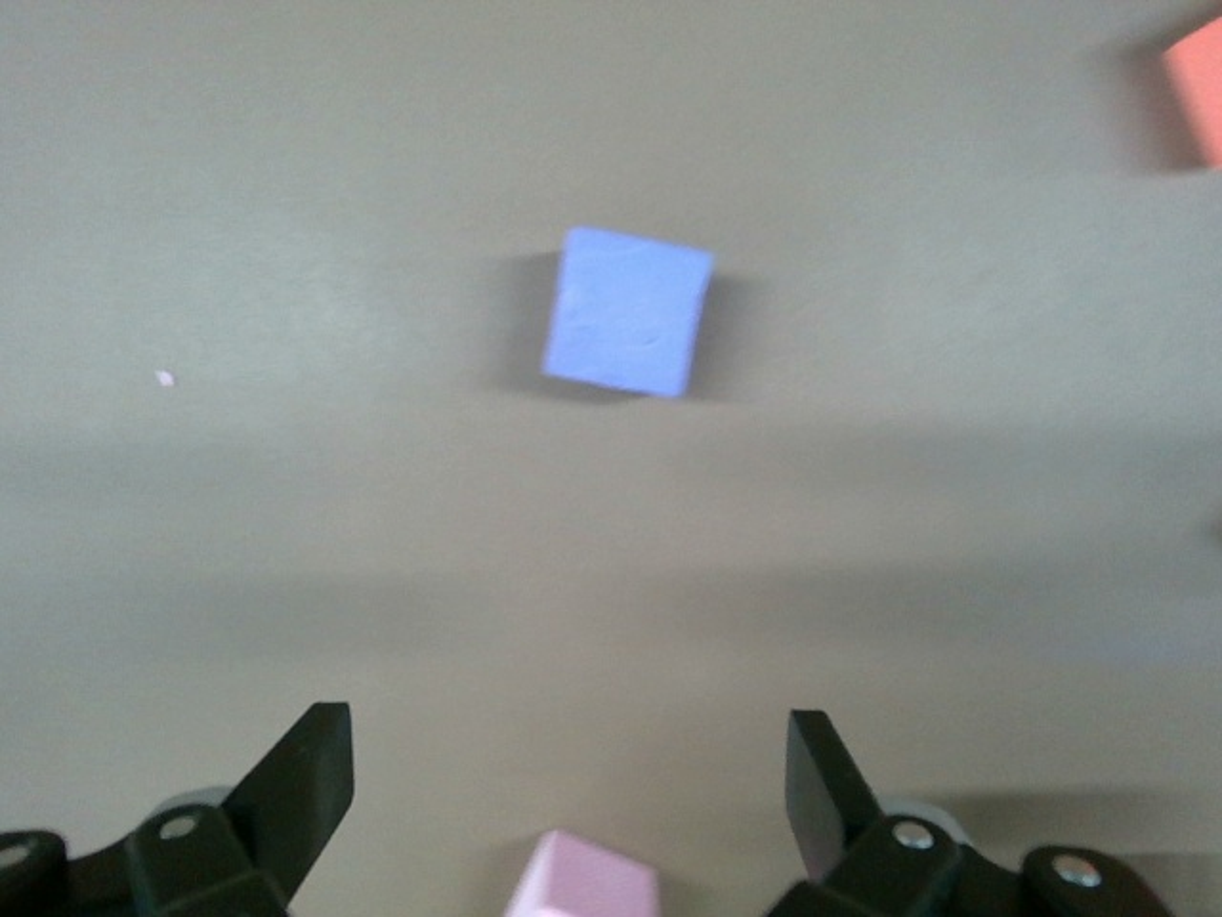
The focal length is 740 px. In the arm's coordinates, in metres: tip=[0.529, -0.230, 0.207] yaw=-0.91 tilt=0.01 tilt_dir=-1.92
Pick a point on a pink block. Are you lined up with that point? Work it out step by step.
Pink block: pixel (575, 877)
Where the gripper would land: (594, 549)
Error right in the picture ≈ -0.012 m
Error up in the picture ≈ -0.164 m
Picture right, in the arm's axes = (cos(yaw), sin(yaw)) = (cos(-0.91), sin(-0.91)) = (0.614, -0.790)
Picture up, in the arm's axes = (-sin(yaw), cos(yaw)) = (0.790, 0.614)
Move = error right * picture right + error up * picture up = -0.012 * (0.614, -0.790) + (-0.164) * (0.790, 0.614) = (-0.137, -0.091) m
Goal = tip + move = (0.529, -0.230) + (-0.137, -0.091) = (0.392, -0.321) m
Length of the move = sqrt((-0.137)^2 + (-0.091)^2) = 0.164 m
Lined up (within 0.02 m)? 0.164 >= 0.02, so no
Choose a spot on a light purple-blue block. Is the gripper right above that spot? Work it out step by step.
Light purple-blue block: pixel (631, 291)
Where the gripper would land: (594, 549)
Error right in the picture ≈ 0.019 m
Error up in the picture ≈ 0.118 m
Picture right, in the arm's axes = (cos(yaw), sin(yaw)) = (cos(-0.91), sin(-0.91)) = (0.614, -0.790)
Picture up, in the arm's axes = (-sin(yaw), cos(yaw)) = (0.790, 0.614)
Move = error right * picture right + error up * picture up = 0.019 * (0.614, -0.790) + 0.118 * (0.790, 0.614) = (0.105, 0.057) m
Goal = tip + move = (0.529, -0.230) + (0.105, 0.057) = (0.634, -0.173) m
Length of the move = sqrt(0.105^2 + 0.057^2) = 0.119 m
Lined up (within 0.02 m)? 0.119 >= 0.02, so no
